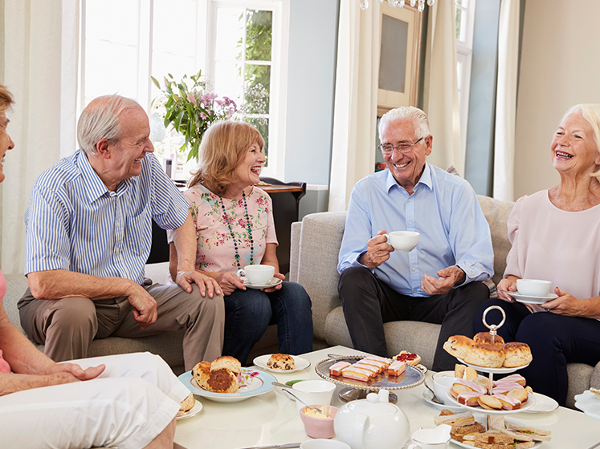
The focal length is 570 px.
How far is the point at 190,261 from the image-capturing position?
6.67 ft

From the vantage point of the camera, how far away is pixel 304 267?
97.4 inches

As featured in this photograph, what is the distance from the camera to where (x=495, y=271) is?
249cm

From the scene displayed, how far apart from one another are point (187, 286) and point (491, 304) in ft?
3.46

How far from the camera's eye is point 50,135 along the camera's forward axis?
95.3 inches

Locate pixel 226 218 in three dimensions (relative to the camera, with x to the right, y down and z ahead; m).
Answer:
(-0.28, -0.02, 2.18)

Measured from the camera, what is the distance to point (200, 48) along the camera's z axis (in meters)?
4.21

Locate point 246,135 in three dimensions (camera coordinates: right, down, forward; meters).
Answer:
(-0.20, -0.34, 2.18)

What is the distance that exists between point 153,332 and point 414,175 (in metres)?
1.20

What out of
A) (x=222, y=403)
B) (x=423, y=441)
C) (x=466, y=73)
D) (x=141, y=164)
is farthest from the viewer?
(x=466, y=73)

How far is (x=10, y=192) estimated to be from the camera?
234cm

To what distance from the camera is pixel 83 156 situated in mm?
1769

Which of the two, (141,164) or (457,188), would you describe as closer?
(141,164)

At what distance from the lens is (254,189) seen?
7.55 feet

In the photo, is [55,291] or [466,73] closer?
[55,291]

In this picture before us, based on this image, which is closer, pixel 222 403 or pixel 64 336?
pixel 222 403

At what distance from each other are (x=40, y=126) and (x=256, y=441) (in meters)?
1.82

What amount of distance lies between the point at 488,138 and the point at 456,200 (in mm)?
3677

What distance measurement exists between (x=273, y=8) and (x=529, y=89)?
2970 millimetres

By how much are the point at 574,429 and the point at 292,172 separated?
3.16 metres

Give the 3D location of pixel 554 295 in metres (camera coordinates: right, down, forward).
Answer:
(0.77, 0.22, 1.73)

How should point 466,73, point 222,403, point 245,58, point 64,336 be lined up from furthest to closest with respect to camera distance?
point 466,73 → point 245,58 → point 64,336 → point 222,403

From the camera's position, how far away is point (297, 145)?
4.21 meters
